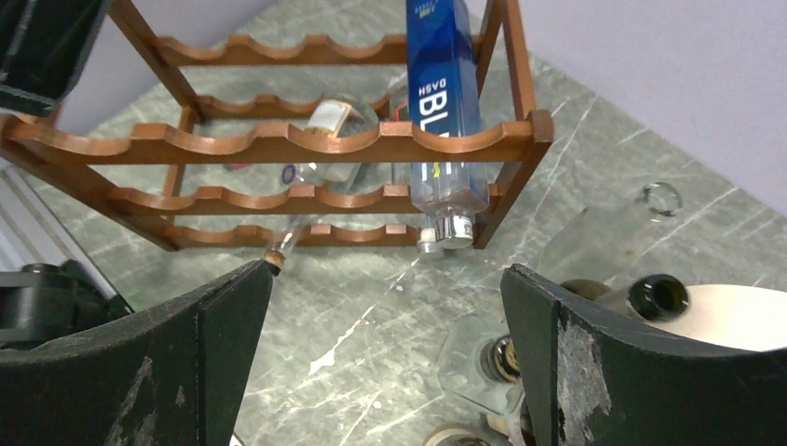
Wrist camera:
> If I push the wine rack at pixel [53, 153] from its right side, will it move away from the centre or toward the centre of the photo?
away from the centre
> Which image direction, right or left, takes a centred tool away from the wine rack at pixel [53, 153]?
right
